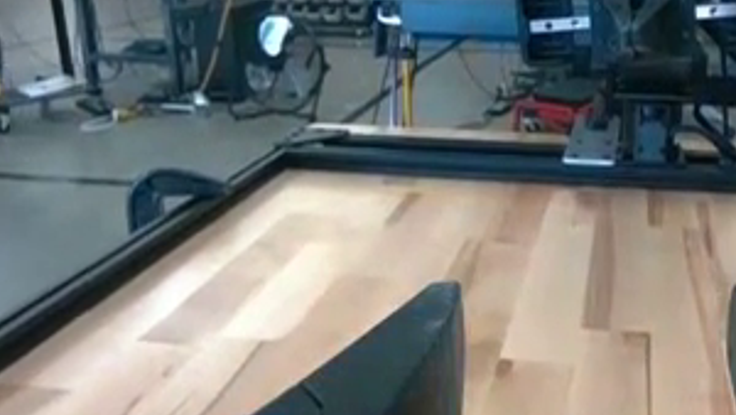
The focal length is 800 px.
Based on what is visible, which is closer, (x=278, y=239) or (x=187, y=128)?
(x=278, y=239)

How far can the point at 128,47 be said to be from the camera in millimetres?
3761

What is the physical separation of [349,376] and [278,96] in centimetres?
351.7

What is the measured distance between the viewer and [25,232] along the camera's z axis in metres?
2.54

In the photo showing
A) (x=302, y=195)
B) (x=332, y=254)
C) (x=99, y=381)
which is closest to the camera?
(x=99, y=381)

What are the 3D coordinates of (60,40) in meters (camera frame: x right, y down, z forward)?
(-1.321, -0.738, 3.784)

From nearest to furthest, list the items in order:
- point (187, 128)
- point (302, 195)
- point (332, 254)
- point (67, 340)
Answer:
point (67, 340), point (332, 254), point (302, 195), point (187, 128)

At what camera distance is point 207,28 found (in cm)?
360.0

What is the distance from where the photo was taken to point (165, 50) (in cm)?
370.9

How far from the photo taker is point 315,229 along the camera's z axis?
539mm

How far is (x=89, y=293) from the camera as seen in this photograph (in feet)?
1.57

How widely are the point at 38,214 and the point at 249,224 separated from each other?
7.523ft

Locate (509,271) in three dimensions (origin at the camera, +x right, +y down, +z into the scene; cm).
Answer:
(8.3, 3.7, 45.9)

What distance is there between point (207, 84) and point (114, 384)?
3.32 meters

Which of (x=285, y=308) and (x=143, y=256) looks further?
(x=143, y=256)

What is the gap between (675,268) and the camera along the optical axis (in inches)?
17.36

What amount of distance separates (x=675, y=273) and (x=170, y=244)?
1.035 feet

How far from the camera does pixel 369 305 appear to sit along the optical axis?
44.1 centimetres

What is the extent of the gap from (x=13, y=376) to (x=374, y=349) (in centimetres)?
37.4

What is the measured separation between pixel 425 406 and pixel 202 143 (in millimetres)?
3155

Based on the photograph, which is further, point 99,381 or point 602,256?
point 602,256

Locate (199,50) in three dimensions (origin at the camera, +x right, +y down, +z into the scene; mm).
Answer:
(-703, -681, 3613)

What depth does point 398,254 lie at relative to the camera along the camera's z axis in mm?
494
